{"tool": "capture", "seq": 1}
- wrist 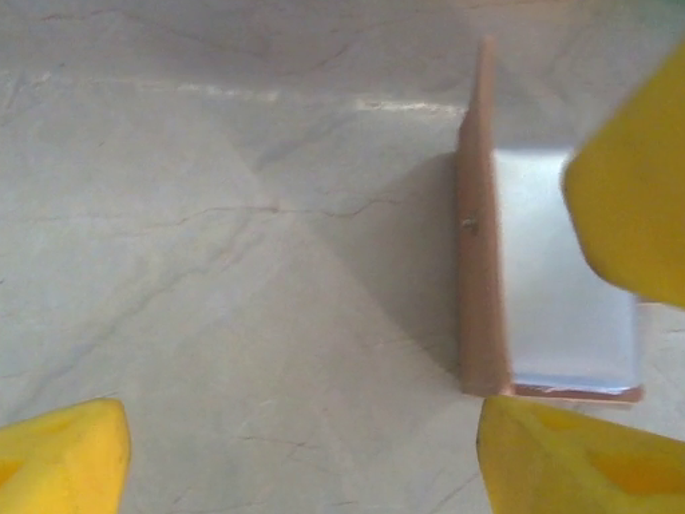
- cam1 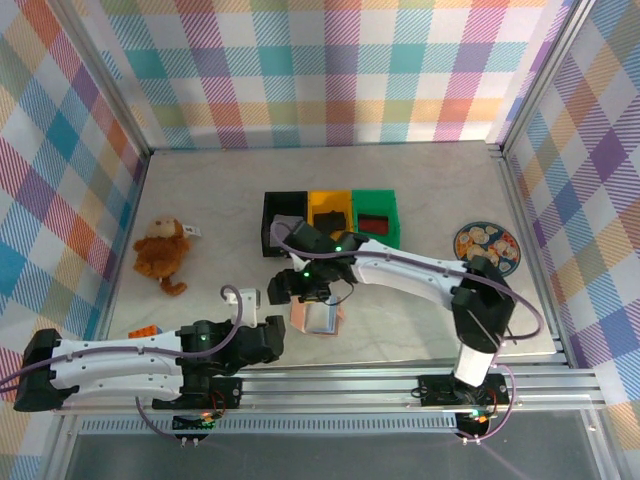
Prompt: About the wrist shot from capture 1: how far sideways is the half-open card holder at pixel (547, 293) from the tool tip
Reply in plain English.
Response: Just about 3.8 in right.

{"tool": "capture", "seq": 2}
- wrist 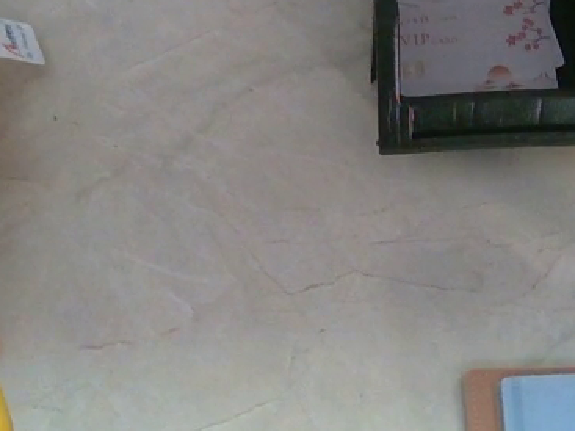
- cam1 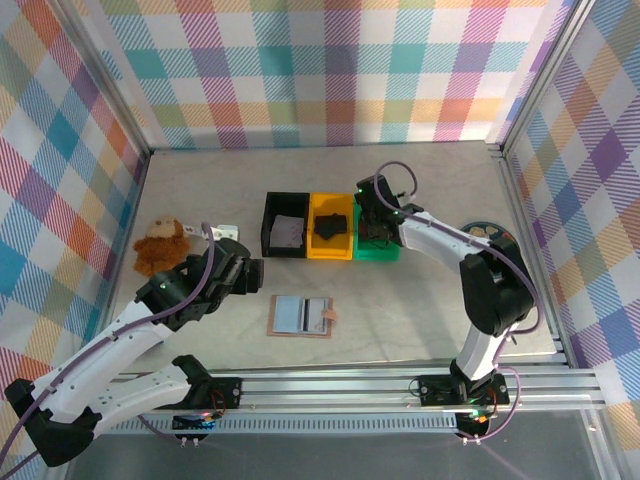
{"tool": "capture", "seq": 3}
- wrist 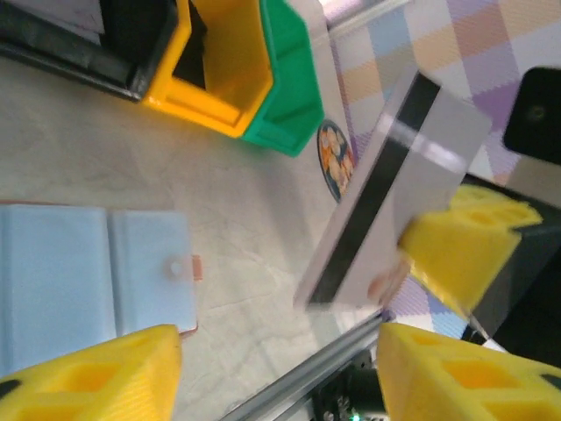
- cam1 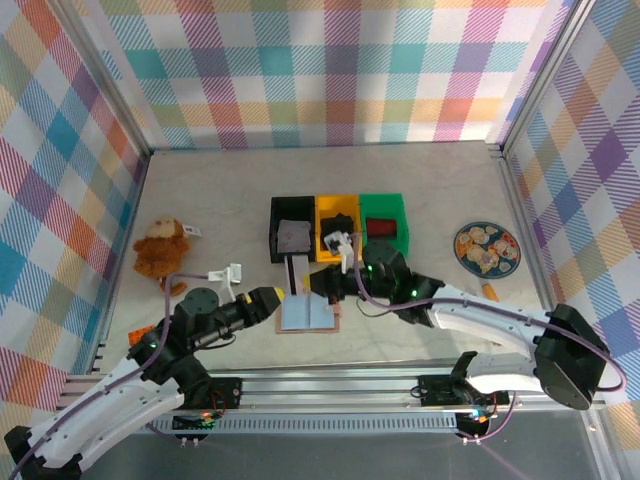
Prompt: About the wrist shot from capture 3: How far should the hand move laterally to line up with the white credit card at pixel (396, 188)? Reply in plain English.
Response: Maybe 1.6 in right.

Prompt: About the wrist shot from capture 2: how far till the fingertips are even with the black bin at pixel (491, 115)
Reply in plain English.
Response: 8.0 in.

